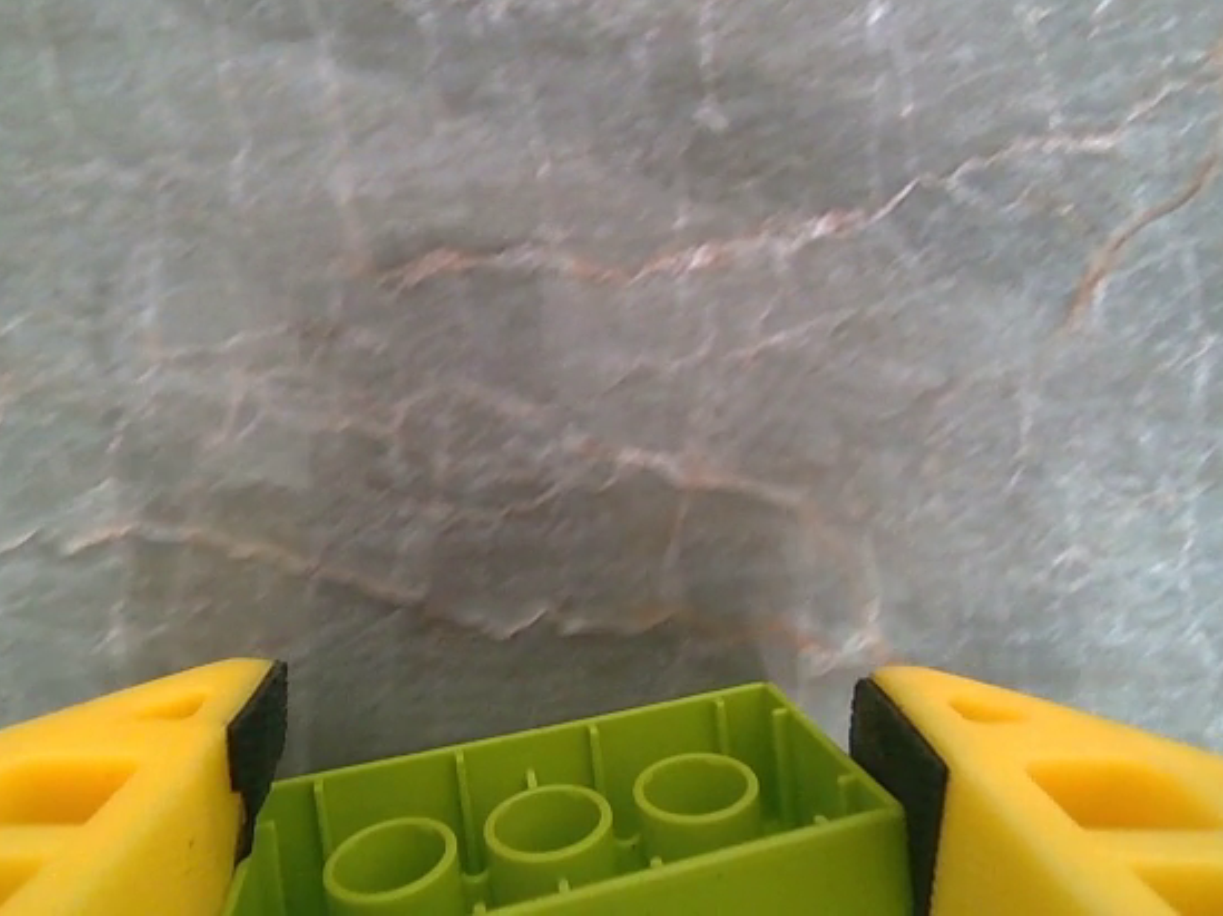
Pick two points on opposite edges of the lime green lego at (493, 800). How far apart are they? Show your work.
Real span: about 6.0 cm
Edges: (268, 800), (894, 800)
Apparent span = 894 - 268 = 626 px
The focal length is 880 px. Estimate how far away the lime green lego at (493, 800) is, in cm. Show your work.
Distance = focal length * real span / apparent span = 880 * 6.0 / 626 = 8.4 cm
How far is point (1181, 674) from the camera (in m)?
0.120
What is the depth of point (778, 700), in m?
0.096
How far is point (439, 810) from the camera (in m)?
0.088
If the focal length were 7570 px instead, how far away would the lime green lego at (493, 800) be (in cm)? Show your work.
Distance = focal length * real span / apparent span = 7570 * 6.0 / 626 = 72.6 cm
